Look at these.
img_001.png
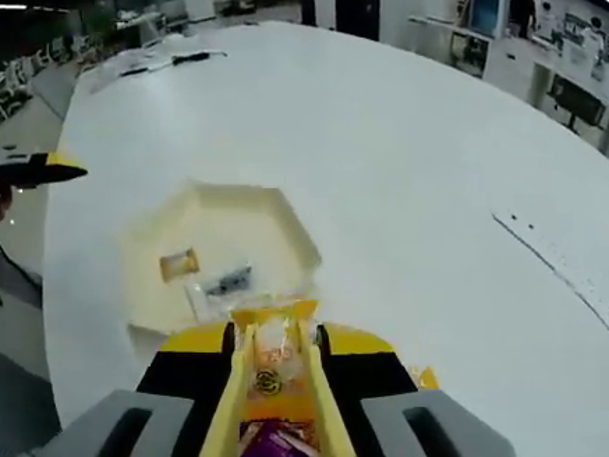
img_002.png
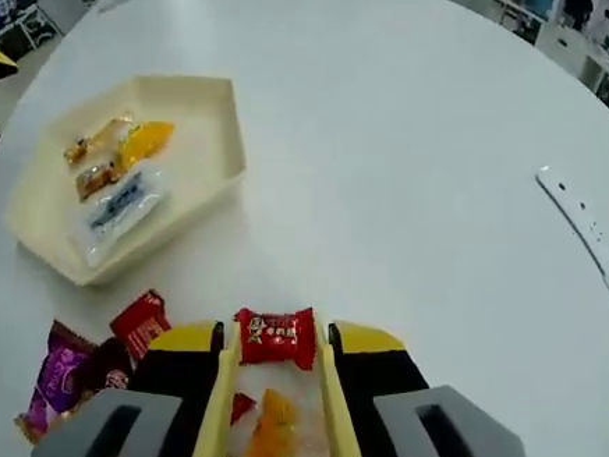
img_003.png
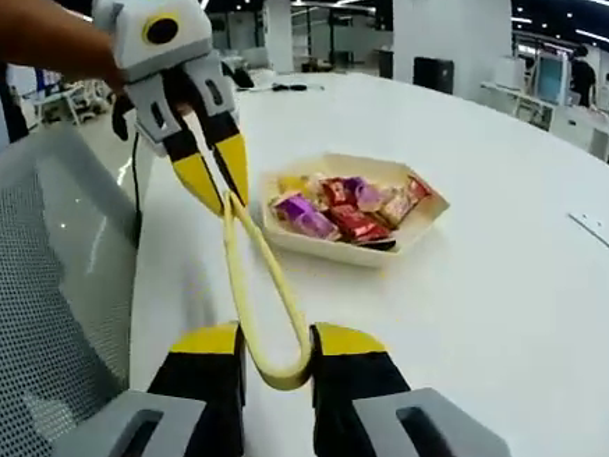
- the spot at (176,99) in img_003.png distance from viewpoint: 216 millimetres
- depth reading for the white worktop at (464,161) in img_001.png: 444 millimetres
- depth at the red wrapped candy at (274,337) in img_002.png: 133 millimetres
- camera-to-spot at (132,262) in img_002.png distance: 155 millimetres
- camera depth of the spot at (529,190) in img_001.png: 394 millimetres
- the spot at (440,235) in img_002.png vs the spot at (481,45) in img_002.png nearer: The spot at (440,235) in img_002.png
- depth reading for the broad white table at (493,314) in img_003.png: 209 millimetres
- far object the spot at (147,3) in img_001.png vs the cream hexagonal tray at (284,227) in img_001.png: The spot at (147,3) in img_001.png
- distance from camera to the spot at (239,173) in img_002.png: 172 millimetres
